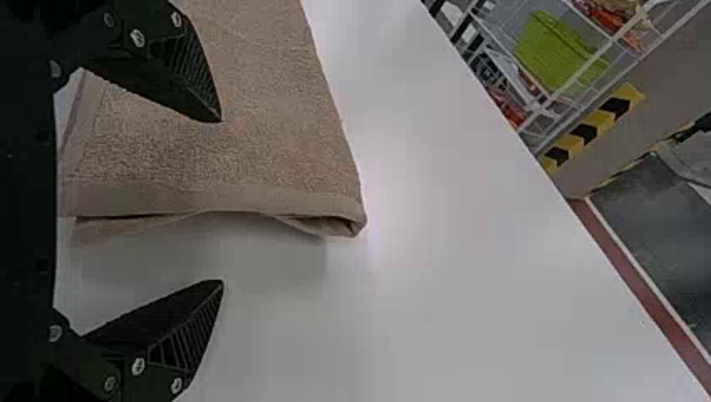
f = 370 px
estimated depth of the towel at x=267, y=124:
9.3 in
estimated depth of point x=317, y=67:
12.6 in
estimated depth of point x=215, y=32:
11.4 in
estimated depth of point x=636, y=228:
119.7 in
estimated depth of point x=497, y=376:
9.5 in
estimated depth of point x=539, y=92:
78.8 in
